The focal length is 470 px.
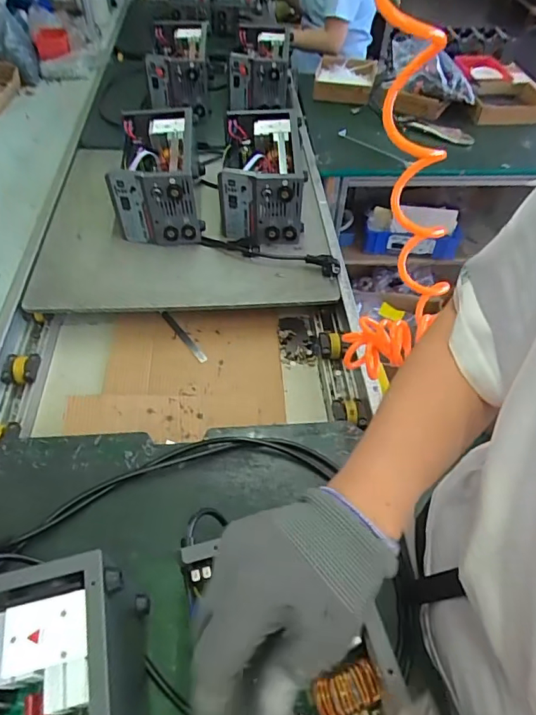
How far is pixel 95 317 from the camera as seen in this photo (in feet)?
3.04

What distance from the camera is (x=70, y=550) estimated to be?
0.58m

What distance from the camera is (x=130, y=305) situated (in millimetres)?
894

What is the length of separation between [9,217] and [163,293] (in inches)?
16.18

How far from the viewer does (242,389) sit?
0.86 m

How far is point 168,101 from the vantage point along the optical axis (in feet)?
4.33

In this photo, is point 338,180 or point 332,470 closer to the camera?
point 332,470

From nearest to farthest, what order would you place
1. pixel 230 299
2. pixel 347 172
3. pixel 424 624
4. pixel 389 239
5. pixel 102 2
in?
pixel 424 624
pixel 230 299
pixel 347 172
pixel 389 239
pixel 102 2

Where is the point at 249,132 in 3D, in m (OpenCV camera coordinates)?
(-0.040, -0.500, 1.057)

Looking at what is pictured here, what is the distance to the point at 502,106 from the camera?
146.7cm

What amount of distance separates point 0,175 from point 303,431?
1.17 metres

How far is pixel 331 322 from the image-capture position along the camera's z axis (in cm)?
94.7

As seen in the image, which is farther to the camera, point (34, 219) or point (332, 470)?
point (34, 219)

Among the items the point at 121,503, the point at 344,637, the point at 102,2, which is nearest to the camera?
the point at 344,637

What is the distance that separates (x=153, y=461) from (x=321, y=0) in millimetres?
1934

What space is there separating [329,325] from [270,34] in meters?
1.02

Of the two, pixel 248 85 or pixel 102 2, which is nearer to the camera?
pixel 248 85

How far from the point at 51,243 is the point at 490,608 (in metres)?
0.98

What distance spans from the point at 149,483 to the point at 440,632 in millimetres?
390

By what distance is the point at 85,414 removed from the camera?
79.1 cm

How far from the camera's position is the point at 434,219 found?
4.987 ft

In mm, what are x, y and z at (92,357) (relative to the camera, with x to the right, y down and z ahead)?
(-340, 1, 918)

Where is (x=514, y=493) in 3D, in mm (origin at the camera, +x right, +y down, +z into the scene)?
(147, 81, 283)
